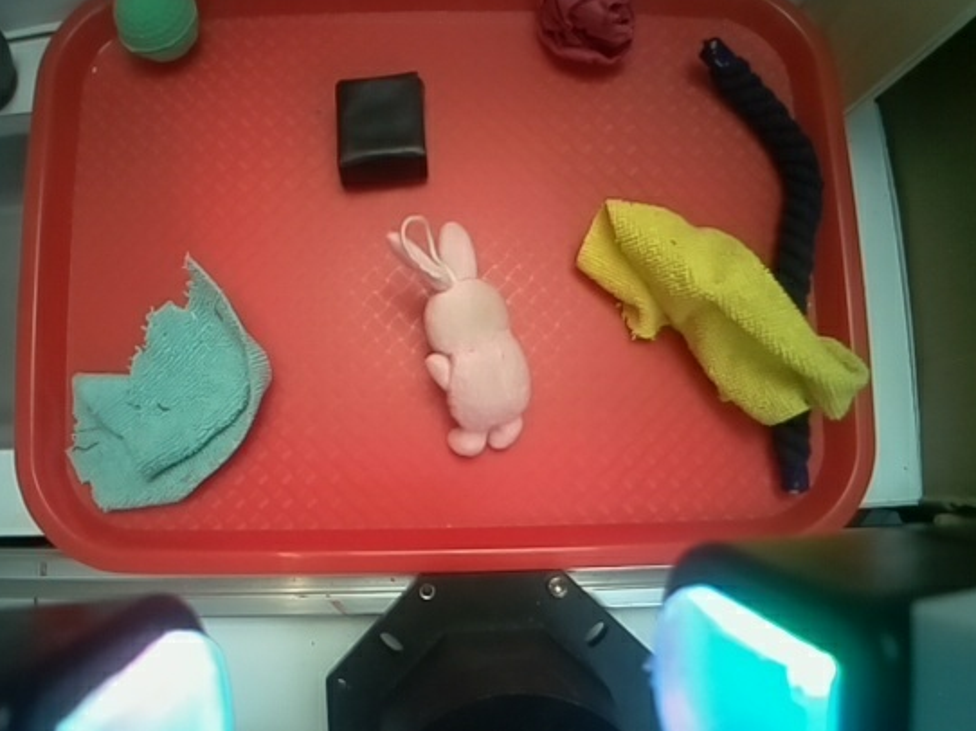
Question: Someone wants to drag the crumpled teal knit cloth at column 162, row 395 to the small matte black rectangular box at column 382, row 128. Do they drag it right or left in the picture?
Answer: right

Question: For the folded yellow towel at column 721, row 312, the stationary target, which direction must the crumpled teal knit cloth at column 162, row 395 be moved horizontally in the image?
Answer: right

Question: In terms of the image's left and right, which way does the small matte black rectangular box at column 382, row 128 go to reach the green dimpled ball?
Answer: left

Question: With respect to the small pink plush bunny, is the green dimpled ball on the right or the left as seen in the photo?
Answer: left

